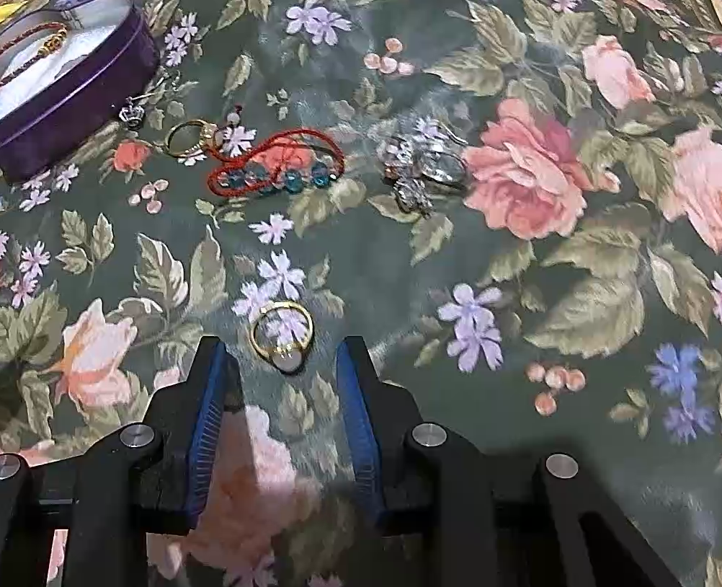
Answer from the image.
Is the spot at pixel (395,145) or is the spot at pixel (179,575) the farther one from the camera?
The spot at pixel (395,145).
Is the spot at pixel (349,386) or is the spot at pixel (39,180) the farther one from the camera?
The spot at pixel (39,180).
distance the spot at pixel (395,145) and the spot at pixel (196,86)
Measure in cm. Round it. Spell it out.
Nine centimetres.
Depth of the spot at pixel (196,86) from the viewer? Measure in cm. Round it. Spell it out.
Seventeen centimetres.
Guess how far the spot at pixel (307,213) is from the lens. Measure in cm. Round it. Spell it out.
Fourteen centimetres.
